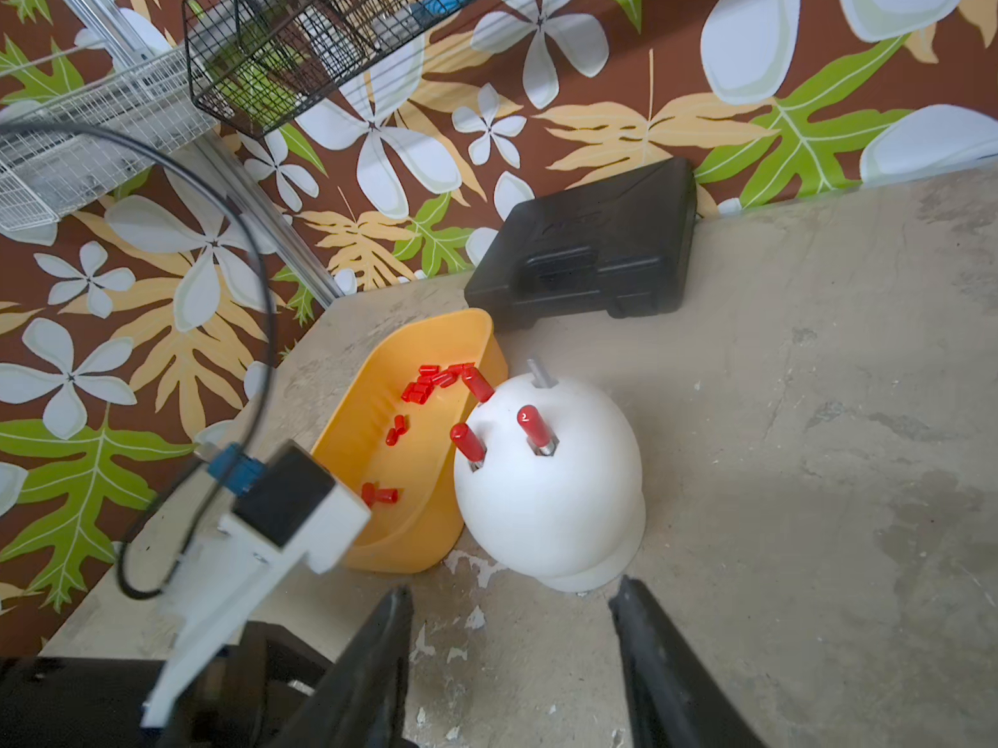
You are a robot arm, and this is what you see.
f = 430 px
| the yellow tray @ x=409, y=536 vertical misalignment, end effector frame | 14.2 cm down |
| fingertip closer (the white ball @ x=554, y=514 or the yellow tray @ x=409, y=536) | white ball |
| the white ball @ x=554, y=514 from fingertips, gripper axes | 2.0 cm right; 7.3 cm down; 10.0 cm forward |
